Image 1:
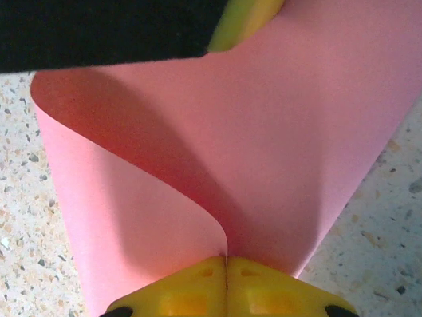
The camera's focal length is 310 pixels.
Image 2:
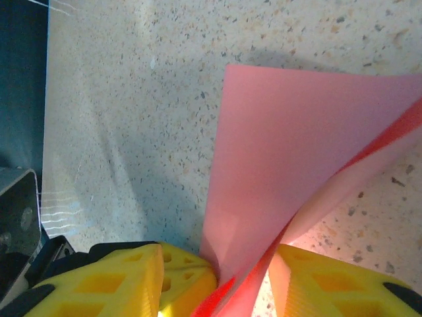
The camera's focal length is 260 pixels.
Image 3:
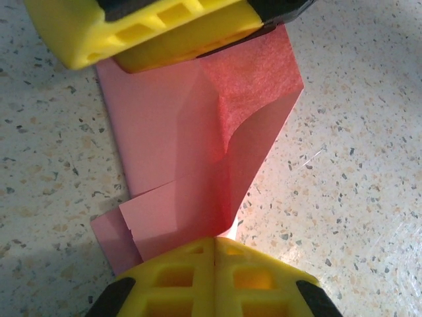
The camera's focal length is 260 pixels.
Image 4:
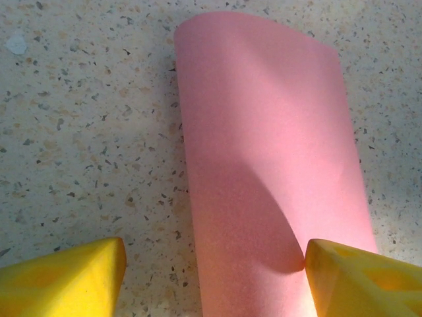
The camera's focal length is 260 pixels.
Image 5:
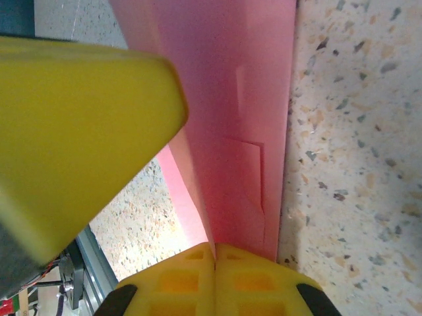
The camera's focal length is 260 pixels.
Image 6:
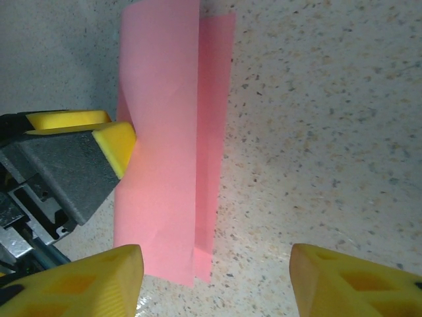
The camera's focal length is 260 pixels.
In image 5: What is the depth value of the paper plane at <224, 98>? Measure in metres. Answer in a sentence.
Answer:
Along the camera's viewing axis, the paper plane at <224, 98> is 0.087 metres out.
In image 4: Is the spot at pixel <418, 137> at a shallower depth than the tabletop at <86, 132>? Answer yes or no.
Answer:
no
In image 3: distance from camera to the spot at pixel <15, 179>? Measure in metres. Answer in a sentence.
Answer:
The estimated depth of the spot at pixel <15, 179> from the camera is 0.089 metres.
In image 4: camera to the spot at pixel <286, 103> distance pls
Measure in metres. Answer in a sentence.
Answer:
The camera is separated from the spot at pixel <286, 103> by 0.101 metres.
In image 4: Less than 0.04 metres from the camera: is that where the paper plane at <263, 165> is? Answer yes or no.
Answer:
no
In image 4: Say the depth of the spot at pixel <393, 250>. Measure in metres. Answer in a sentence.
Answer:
The spot at pixel <393, 250> appears at a camera distance of 0.143 metres.
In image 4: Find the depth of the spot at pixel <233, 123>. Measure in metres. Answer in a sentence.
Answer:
The distance from the camera to the spot at pixel <233, 123> comes out to 0.091 metres.
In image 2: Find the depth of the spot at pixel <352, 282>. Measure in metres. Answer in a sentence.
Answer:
The spot at pixel <352, 282> is at a depth of 0.066 metres.
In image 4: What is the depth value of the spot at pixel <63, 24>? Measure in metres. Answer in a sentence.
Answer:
The spot at pixel <63, 24> has a depth from the camera of 0.110 metres.
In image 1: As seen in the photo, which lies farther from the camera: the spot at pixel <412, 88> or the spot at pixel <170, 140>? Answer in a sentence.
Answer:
Of the spot at pixel <412, 88> and the spot at pixel <170, 140>, the more remote from the camera is the spot at pixel <170, 140>.
